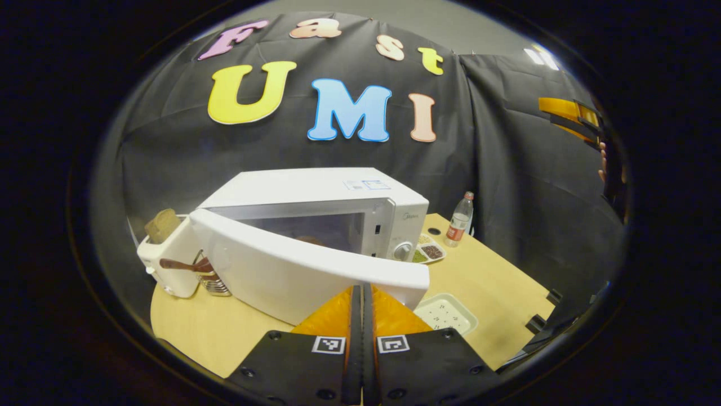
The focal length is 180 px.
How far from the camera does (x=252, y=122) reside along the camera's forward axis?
0.502m

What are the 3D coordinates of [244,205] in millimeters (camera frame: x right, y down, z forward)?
(-191, 1, 251)

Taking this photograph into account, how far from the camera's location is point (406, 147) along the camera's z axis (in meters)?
0.847

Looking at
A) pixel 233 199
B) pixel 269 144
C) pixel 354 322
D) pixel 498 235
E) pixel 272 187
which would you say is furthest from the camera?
pixel 498 235

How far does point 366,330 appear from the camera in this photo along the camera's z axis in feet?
0.248

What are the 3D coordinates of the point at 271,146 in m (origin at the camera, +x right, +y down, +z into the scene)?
(-0.334, -0.246, 0.579)

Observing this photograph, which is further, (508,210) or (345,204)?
(508,210)

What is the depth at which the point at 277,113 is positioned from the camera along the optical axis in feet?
1.771

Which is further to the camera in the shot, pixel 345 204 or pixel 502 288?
pixel 502 288

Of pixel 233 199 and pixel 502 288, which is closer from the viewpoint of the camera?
pixel 233 199

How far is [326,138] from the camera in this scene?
68.0 cm

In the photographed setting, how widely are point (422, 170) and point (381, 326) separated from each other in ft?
3.115

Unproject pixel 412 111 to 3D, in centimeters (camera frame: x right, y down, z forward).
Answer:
(26.3, -54.0, 78.1)

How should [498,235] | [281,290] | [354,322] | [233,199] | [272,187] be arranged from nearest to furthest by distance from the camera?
1. [354,322]
2. [281,290]
3. [233,199]
4. [272,187]
5. [498,235]

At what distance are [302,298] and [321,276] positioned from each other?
70 millimetres

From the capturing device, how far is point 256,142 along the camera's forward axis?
541 mm

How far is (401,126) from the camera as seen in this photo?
790 millimetres

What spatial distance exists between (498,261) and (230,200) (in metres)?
0.843

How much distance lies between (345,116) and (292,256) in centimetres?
70.8

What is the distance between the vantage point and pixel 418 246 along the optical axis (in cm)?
59.8

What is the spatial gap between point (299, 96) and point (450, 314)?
3.057ft

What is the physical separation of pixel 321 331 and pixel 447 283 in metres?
0.489

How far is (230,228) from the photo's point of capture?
6.80 inches
